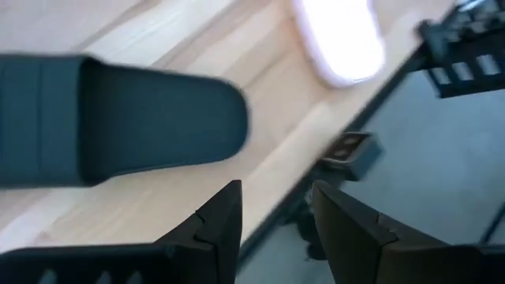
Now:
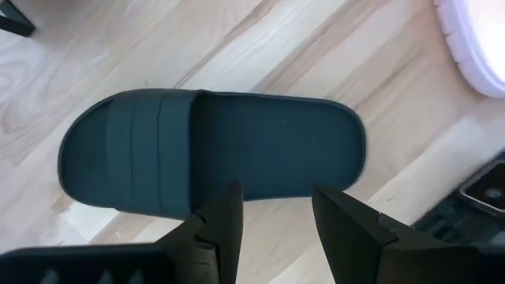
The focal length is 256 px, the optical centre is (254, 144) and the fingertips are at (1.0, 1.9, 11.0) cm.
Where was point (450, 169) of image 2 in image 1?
[314, 142]
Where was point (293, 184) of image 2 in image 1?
[185, 154]
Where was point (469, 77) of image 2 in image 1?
[320, 72]
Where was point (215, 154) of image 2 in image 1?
[108, 125]
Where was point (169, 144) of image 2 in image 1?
[53, 106]
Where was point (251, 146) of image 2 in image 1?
[145, 117]
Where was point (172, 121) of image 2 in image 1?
[57, 82]
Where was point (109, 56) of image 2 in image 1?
out of view
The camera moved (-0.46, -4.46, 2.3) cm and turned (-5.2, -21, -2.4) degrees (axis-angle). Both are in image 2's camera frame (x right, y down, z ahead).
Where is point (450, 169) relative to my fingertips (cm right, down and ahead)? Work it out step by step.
In image 1: (314, 142)
Lens distortion: small
Without the rotation = (314, 142) rotated by (5.2, 21, 2.4) degrees = (429, 121)
Parallax in y = 121 - 169 = -48 px
Pixels from centre = 121 - 144 = -23 px
Depth = (focal length · move down - pixels from centre · move ahead) / parallax = (256 · (-4.46) - (-23) · 2.3) / (-48) = (-1141.76 - (-52.9)) / (-48) = -1088.86 / (-48) = 22.7 cm
Right of the camera ≈ 17.6 cm
Down from the camera ≈ 2.2 cm
From the fingertips = (right, down, depth) - fingertips = (17.6, 2.2, 22.7) - (1.0, 1.9, 11.0) = (16.6, 0.3, 11.7) cm
Between the fingers? no
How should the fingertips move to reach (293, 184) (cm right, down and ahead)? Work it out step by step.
In image 1: (185, 154)
Lens distortion: small
Without the rotation = (185, 154) rotated by (5.2, 21, 2.4) degrees = (281, 130)
Parallax in y = 130 - 184 = -54 px
Pixels from centre = 130 - 144 = -14 px
Depth = (focal length · move down - pixels from centre · move ahead) / parallax = (256 · (-4.46) - (-14) · 2.3) / (-54) = (-1141.76 - (-32.2)) / (-54) = -1109.56 / (-54) = 20.5 cm
Right of the camera = (x - centre x) · depth / focal length = (293 - 254) · 20.5 / 256 = 3.1 cm
Down from the camera = (y - centre y) · depth / focal length = (184 - 144) · 20.5 / 256 = 3.2 cm
From the fingertips = (right, down, depth) - fingertips = (3.1, 3.2, 20.5) - (1.0, 1.9, 11.0) = (2.1, 1.3, 9.5) cm
Between the fingers? no
